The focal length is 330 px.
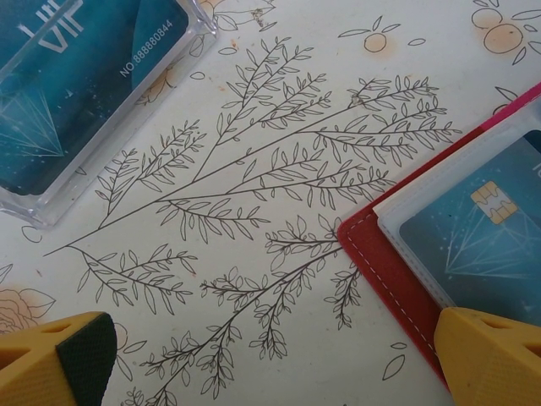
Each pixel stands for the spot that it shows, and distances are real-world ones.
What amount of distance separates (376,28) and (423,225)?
0.257 feet

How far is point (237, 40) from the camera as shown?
13.5cm

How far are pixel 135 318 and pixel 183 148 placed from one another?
0.06 meters

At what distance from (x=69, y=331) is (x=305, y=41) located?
12.3cm

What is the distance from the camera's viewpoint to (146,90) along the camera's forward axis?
5.31 inches

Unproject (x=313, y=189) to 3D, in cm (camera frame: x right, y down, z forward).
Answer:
(1.6, -0.5, 11.5)

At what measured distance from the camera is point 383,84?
0.392 ft

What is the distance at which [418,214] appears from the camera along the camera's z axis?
0.10 meters

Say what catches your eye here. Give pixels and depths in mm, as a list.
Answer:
- small dark-red folding card holder (376, 258): 104 mm

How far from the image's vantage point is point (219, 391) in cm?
10.5

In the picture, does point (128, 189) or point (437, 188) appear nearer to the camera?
point (437, 188)

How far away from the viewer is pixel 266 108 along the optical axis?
0.12m

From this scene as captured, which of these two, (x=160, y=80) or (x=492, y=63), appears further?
(x=160, y=80)

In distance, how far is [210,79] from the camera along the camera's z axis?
0.13 meters

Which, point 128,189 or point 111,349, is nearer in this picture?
point 111,349

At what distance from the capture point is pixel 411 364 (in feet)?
0.32

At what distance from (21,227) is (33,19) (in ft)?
0.25

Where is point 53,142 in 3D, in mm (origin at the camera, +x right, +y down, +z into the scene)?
(-77, -22, 119)
